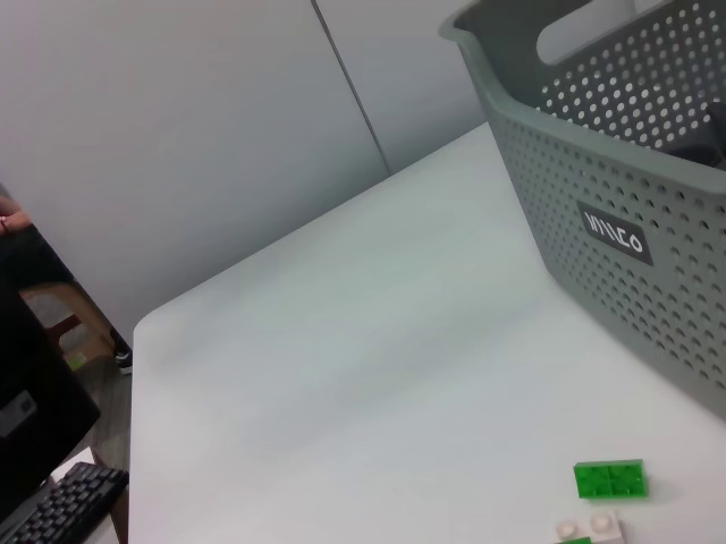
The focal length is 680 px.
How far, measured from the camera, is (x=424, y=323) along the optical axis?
524mm

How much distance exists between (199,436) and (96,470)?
451mm

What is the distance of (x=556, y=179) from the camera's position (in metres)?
0.372

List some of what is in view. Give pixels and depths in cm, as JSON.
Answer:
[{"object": "green block", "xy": [611, 478], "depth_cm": 33.8}, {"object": "bin wall", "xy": [636, 170], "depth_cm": 27.3}]

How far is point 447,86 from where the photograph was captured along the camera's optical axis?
81.8 centimetres

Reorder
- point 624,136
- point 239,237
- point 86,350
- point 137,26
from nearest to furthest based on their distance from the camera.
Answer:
point 624,136
point 137,26
point 239,237
point 86,350

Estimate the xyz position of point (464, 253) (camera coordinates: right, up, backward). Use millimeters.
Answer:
(80, 20, -580)

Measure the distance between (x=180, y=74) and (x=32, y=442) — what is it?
0.453 metres

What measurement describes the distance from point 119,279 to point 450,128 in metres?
0.438

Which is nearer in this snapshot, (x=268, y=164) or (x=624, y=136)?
(x=624, y=136)

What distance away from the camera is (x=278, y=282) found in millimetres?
692

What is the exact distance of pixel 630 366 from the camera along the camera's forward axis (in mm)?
401

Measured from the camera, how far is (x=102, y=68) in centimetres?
72.5

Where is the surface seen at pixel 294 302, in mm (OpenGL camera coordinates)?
(-71, -24, -642)

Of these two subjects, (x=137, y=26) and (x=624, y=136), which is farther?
(x=137, y=26)

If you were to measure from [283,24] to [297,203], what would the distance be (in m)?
0.202

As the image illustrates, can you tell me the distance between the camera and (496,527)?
1.156ft

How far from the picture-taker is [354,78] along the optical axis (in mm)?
790
